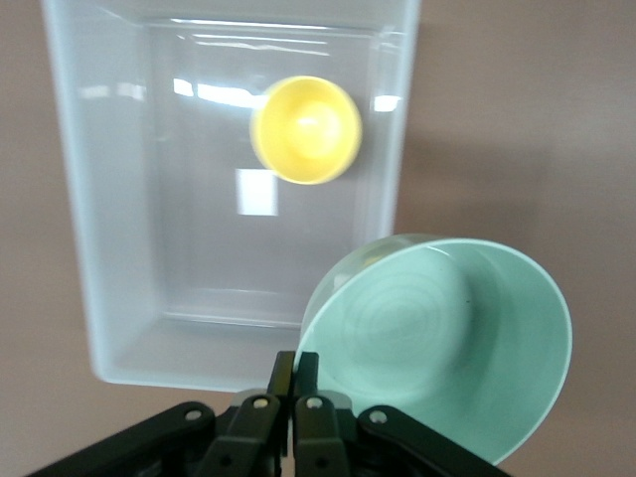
Find the bin and give the pixel.
Answer: (110, 249)
Point to a bowl, then give the depth in inches.
Answer: (437, 339), 7.5 inches
Locate any cup and estimate the distance from the camera (inches).
Answer: (305, 130), 13.4 inches
What's the distance between point (58, 156) and point (56, 61)?
Answer: 5.7 inches
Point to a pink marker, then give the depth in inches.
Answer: not in view
